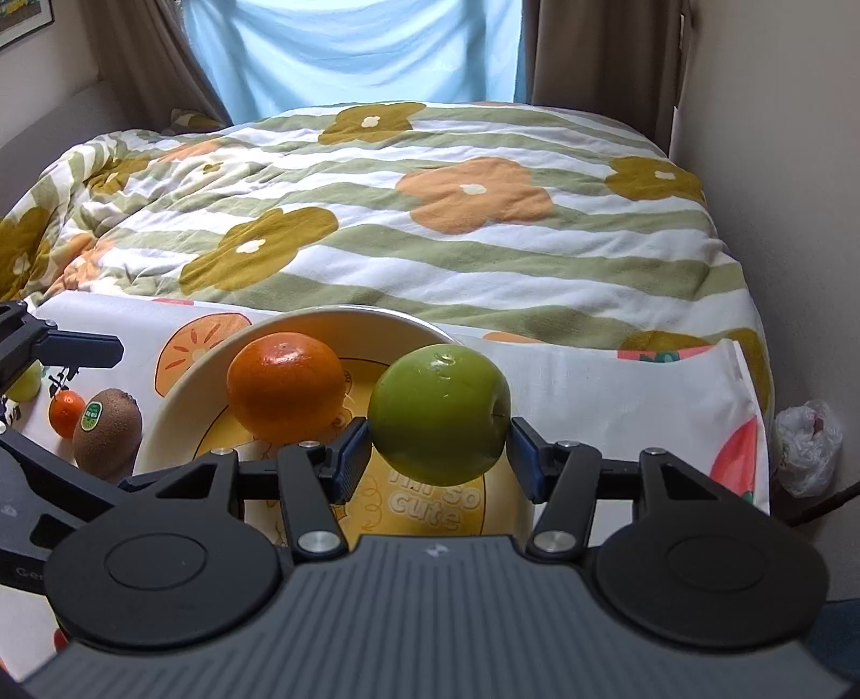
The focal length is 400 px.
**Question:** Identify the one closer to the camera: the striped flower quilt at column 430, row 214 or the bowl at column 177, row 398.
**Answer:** the bowl

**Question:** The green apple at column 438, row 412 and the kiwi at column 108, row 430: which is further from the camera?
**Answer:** the kiwi

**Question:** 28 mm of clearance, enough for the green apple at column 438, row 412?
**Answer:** no

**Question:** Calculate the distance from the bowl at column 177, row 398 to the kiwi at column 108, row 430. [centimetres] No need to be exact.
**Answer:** 6 cm

